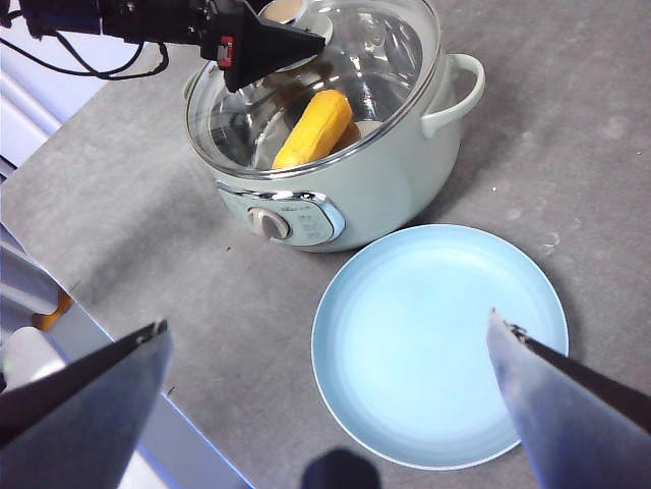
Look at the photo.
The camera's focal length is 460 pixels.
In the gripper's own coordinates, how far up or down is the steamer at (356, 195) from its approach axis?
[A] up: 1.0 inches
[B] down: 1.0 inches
[B]

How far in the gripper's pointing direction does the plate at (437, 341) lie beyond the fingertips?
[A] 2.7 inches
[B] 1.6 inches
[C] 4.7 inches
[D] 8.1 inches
[D]

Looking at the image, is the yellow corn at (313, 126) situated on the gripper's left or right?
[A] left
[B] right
[A]

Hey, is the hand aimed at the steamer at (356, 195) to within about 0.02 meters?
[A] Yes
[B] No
[B]

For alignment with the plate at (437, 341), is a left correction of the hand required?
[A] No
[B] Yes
[A]

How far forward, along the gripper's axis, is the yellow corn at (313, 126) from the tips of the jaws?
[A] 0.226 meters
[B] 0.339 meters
[B]

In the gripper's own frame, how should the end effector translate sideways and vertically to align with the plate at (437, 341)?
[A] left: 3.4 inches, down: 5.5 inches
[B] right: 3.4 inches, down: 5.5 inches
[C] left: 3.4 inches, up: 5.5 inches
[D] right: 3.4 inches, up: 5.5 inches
[B]

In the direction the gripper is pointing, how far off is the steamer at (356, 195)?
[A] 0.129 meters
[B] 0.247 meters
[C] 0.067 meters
[B]

